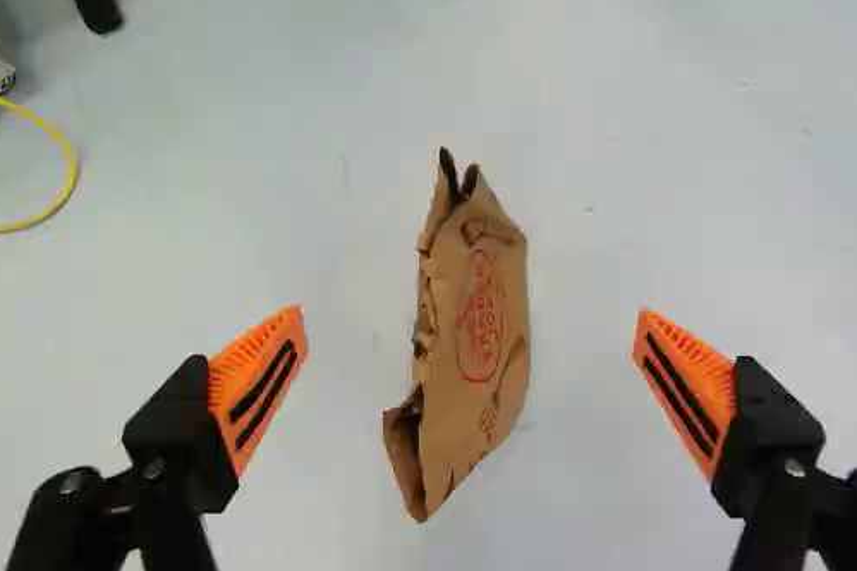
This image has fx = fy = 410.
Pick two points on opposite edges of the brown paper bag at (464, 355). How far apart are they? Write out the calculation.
Real size ~ 34.5 cm
Edge pixels: (433, 511), (496, 197)
Apparent size = sqrt((496 - 433)**2 + (511 - 197)**2) = 320 px
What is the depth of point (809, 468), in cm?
10.8
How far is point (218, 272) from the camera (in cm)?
77.2
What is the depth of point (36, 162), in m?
0.823
